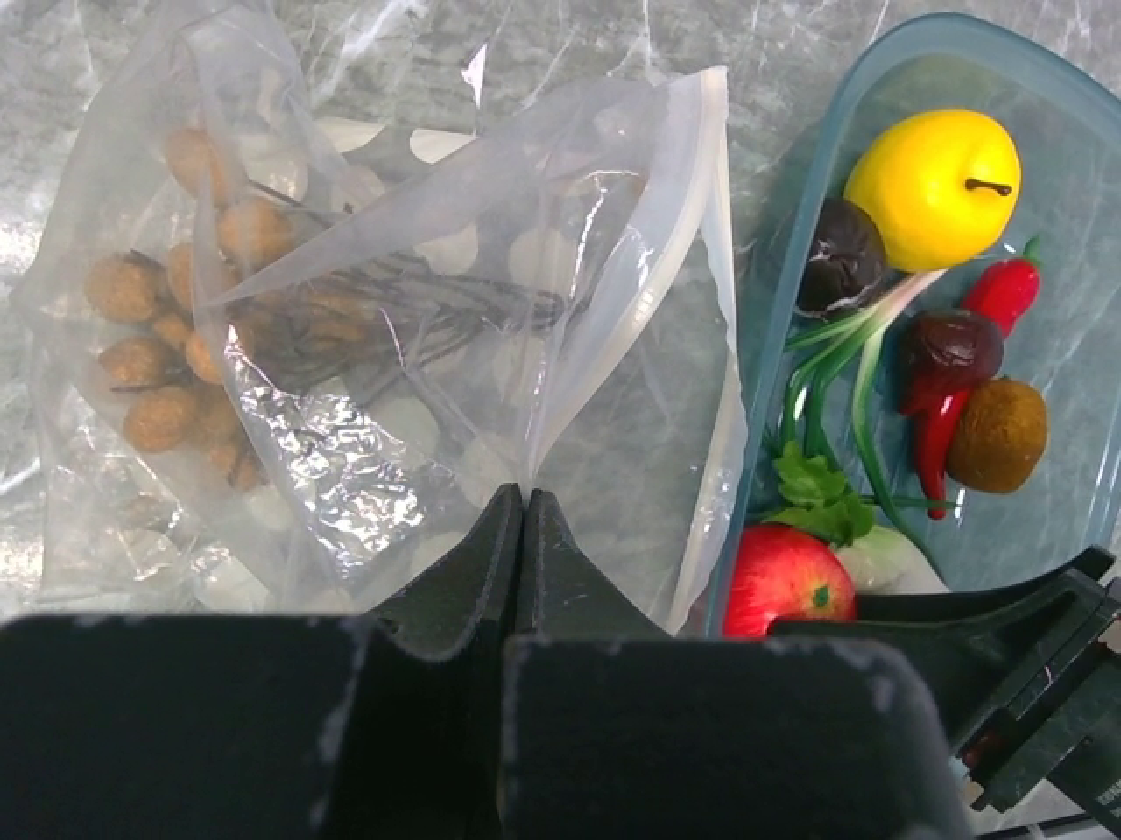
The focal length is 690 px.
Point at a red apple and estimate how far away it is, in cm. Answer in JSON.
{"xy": [789, 576], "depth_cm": 30.6}
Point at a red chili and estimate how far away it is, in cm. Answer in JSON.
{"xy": [1006, 289], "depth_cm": 39.7}
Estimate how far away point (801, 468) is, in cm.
34.7
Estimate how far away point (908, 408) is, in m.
0.397
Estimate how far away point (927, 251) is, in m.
0.344
